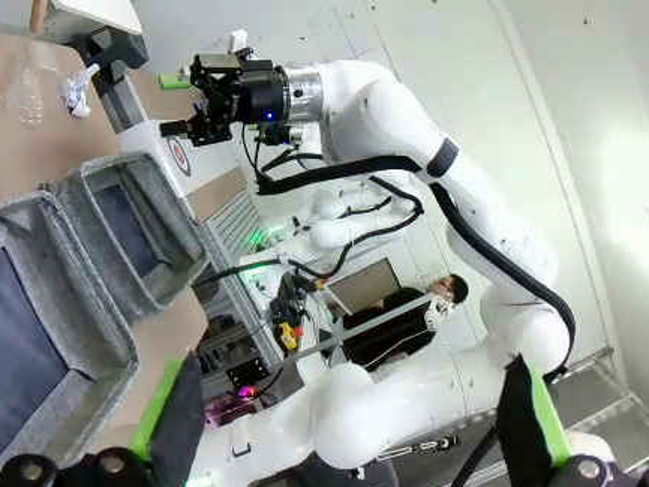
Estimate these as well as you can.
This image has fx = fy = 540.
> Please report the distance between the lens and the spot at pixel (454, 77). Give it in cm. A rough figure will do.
~341 cm
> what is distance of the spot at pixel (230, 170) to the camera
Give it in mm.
~2632 mm
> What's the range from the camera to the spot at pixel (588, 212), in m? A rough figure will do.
~3.34 m
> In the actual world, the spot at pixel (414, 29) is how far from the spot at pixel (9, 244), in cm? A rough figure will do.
~331 cm
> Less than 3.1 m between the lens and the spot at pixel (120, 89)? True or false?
true
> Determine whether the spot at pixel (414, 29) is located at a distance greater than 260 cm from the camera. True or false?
true
